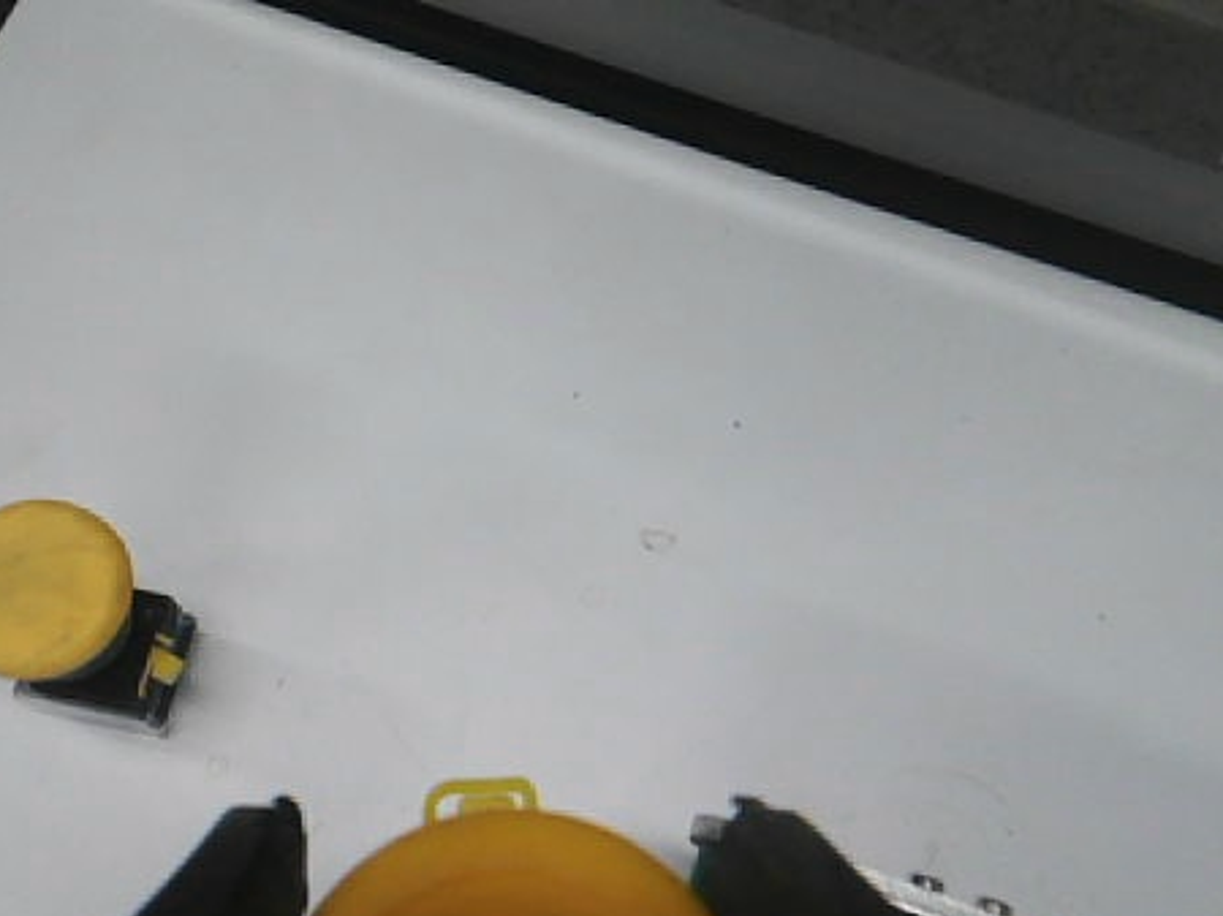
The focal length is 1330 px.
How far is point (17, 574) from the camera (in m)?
0.266
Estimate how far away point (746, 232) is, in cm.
37.8
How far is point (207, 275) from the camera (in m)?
0.371
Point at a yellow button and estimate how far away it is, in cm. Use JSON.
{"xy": [33, 596], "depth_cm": 26.4}
